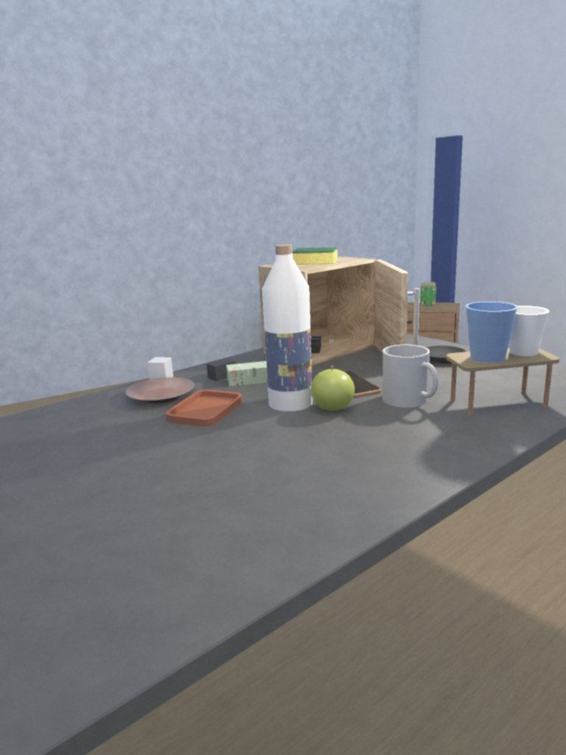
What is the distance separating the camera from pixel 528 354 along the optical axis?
1060mm

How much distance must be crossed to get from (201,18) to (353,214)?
5.435ft

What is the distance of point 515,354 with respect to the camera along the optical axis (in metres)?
1.072

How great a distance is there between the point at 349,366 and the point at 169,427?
1.600 feet

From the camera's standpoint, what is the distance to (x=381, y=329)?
4.714 feet

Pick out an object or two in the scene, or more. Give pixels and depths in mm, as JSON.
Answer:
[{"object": "cup", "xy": [528, 330], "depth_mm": 1041}, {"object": "bottle", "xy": [287, 334], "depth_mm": 1063}]

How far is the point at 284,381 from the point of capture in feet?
3.587

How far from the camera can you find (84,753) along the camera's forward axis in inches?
18.86

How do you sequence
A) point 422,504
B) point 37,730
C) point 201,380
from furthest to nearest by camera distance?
point 201,380 → point 422,504 → point 37,730

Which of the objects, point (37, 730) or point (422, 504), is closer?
point (37, 730)

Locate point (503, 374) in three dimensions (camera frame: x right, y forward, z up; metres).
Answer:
(0.483, 1.255, 0.006)

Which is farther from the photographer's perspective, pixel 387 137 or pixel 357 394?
pixel 387 137

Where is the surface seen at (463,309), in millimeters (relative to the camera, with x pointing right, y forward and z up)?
(1376, 4357, 518)

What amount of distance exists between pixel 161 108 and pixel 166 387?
290.1 centimetres

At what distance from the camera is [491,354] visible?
1.027 m

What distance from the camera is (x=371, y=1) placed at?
4003 millimetres

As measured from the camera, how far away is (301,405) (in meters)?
1.114

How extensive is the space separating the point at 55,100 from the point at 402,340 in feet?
9.750
